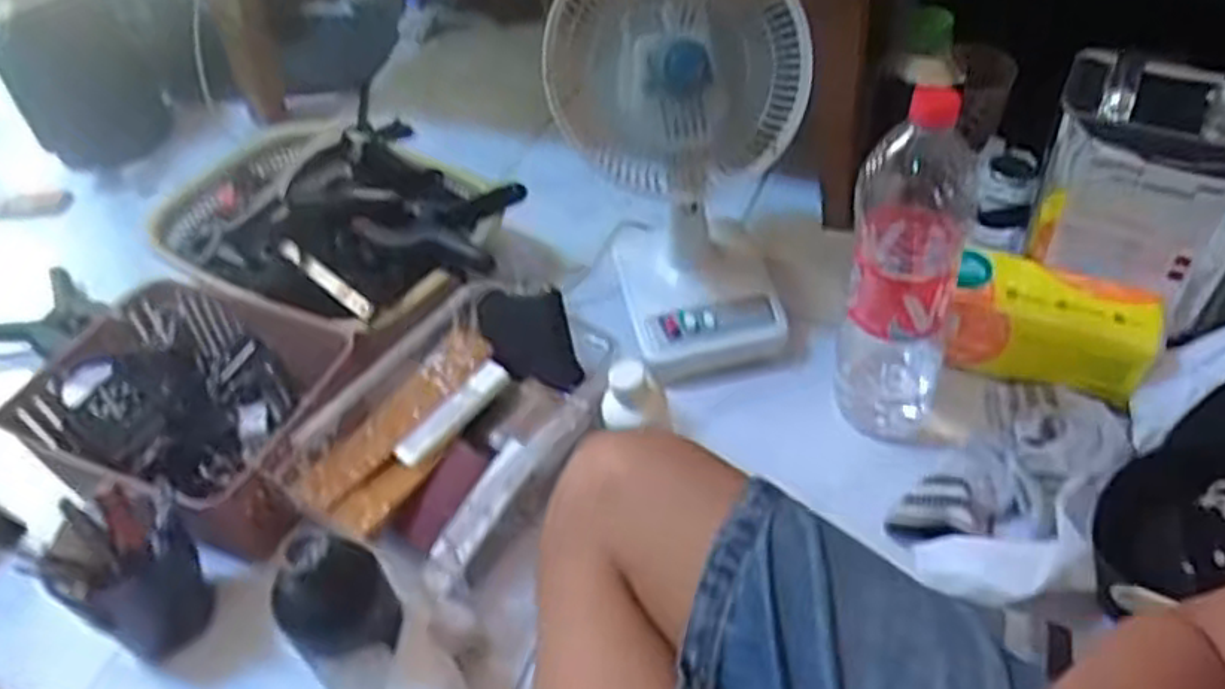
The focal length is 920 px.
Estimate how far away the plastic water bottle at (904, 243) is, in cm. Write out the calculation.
Edge pixels: (936, 85), (868, 435)
True span ≈ 28.1 cm
Apparent span = √((936 - 868)² + (435 - 85)²) = 357 px
Distance from the camera = focal length · true span / apparent span = 920 · 28.1 / 357 = 72.4 cm
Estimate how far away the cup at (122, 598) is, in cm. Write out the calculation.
Edge pixels: (44, 589), (196, 547)
True span ≈ 11.2 cm
Apparent span = √((196 - 44)² + (589 - 547)²) = 158 px
Distance from the camera = focal length · true span / apparent span = 920 · 11.2 / 158 = 65.2 cm
